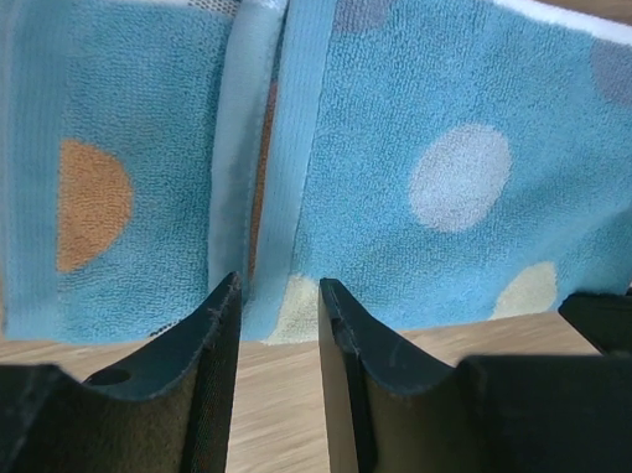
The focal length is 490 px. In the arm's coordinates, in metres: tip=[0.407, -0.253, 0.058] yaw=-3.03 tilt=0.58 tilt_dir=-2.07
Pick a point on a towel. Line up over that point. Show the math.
Towel: pixel (478, 156)
Going straight down, the gripper lands at: (261, 254)
Offset right in the picture ≈ 0.087 m
Offset up in the picture ≈ 0.025 m
Picture right, in the arm's axes = (cos(yaw), sin(yaw)) = (cos(-3.03), sin(-3.03)) = (-0.994, -0.111)
Picture up, in the arm's axes = (-sin(yaw), cos(yaw)) = (0.111, -0.994)
Move = offset right × picture right + offset up × picture up = 0.087 × (-0.994, -0.111) + 0.025 × (0.111, -0.994) = (-0.084, -0.035) m
Target = tip + move = (0.407, -0.253) + (-0.084, -0.035) = (0.323, -0.288) m
Length of the move = √((-0.084)² + (-0.035)²) = 0.091 m
Lined up already (within 0.02 m)? 0.091 ≥ 0.02, so no
